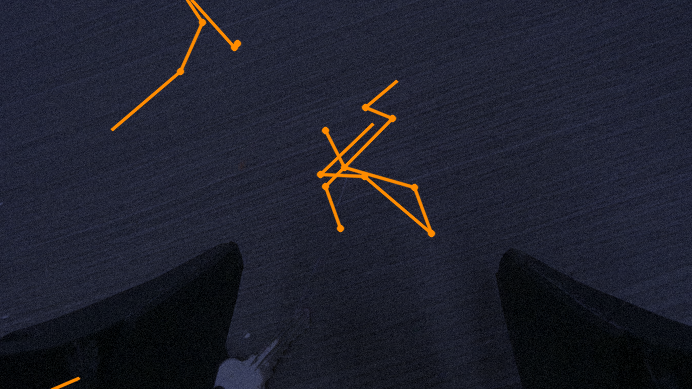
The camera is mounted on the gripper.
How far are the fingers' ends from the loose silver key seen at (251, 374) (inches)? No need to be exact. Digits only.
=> 3
